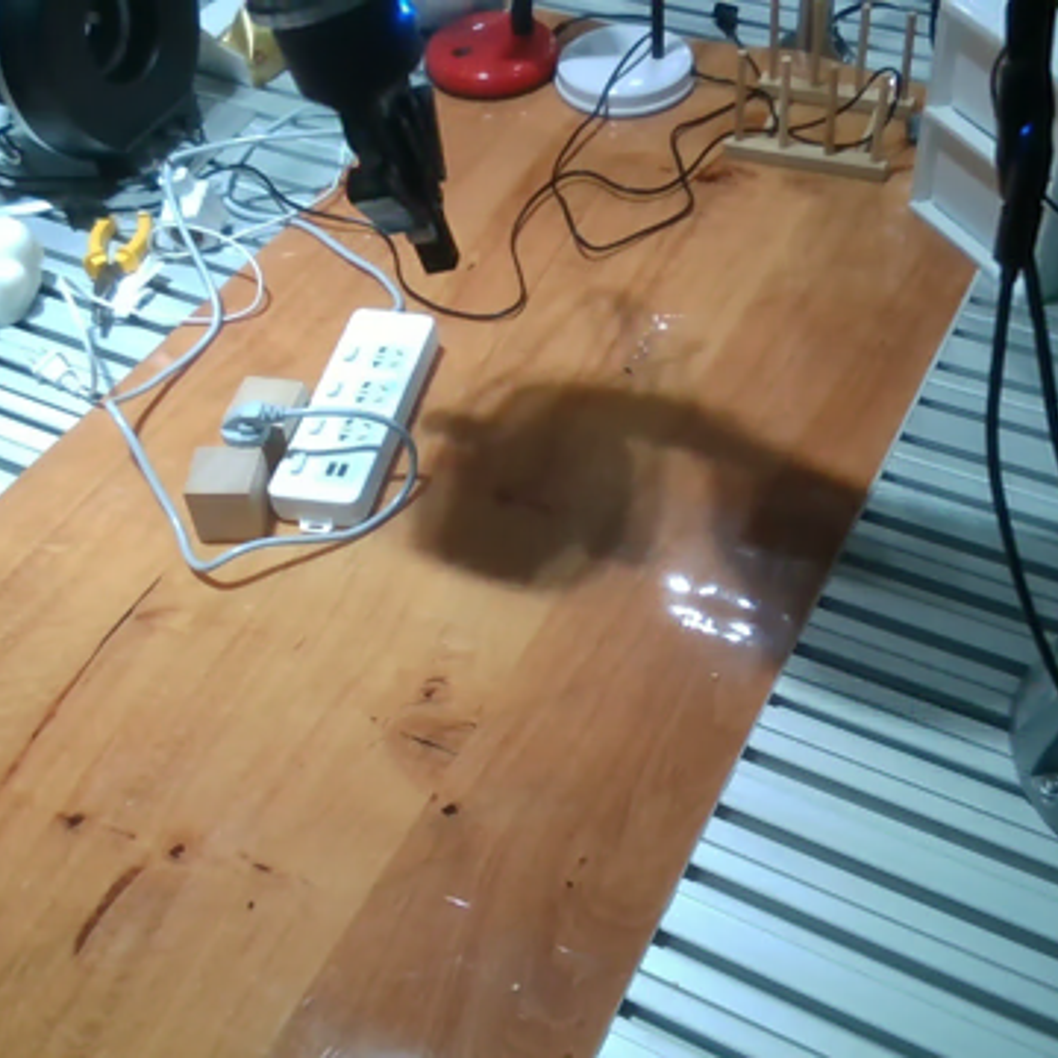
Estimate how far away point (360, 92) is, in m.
0.736
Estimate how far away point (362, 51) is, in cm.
72.3
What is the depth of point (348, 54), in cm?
72.2
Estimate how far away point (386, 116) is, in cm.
76.1
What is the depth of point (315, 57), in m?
0.725
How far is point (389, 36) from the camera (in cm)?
72.7
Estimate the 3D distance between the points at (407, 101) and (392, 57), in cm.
5.2
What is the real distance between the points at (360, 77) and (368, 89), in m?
0.008
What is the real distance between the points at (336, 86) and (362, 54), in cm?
2.4
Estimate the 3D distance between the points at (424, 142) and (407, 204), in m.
0.052
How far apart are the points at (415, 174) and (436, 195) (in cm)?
3.7
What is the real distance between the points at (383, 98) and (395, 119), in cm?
1.3
